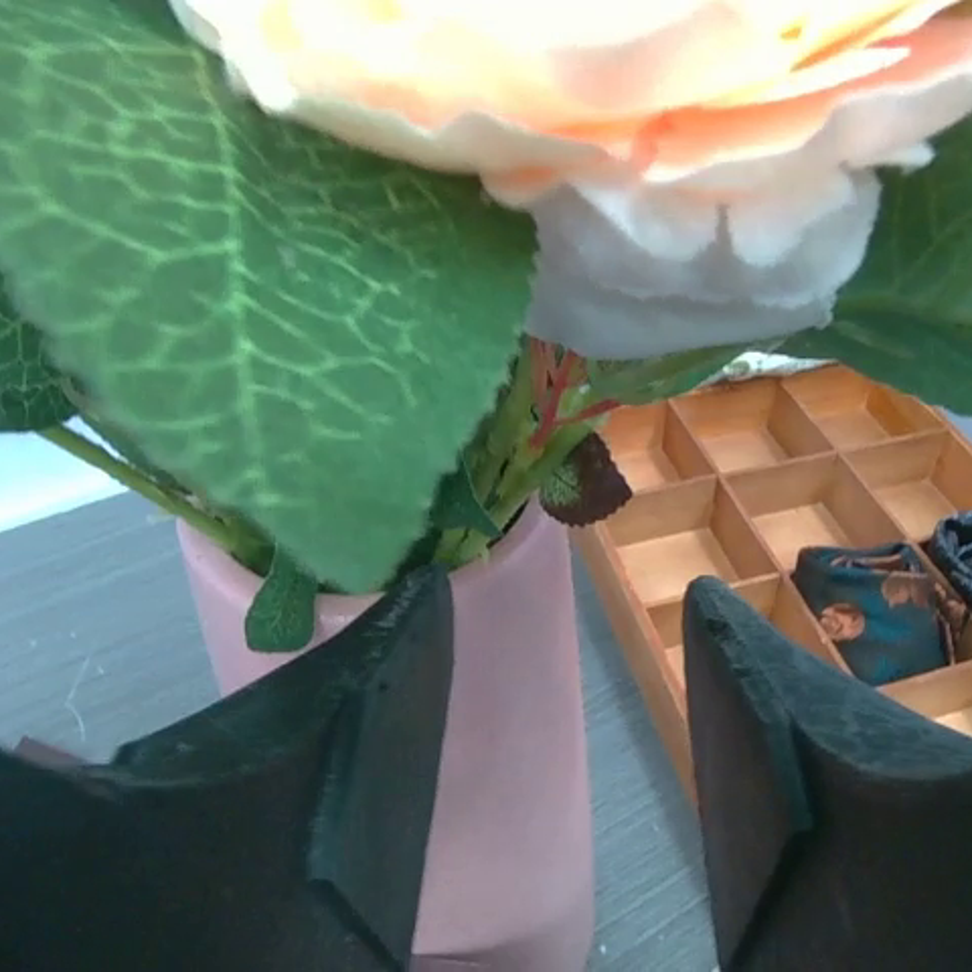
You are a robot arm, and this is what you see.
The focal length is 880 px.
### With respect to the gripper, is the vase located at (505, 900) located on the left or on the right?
Left, no doubt.

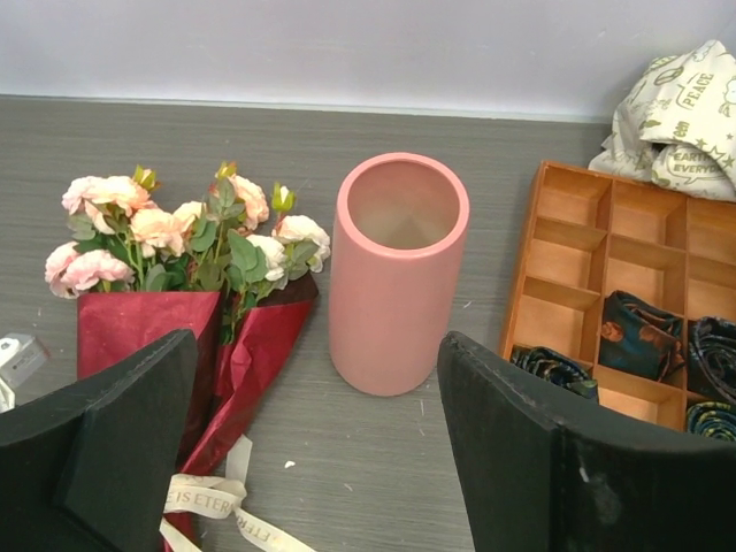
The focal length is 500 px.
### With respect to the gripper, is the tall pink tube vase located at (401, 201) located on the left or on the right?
Right, no doubt.

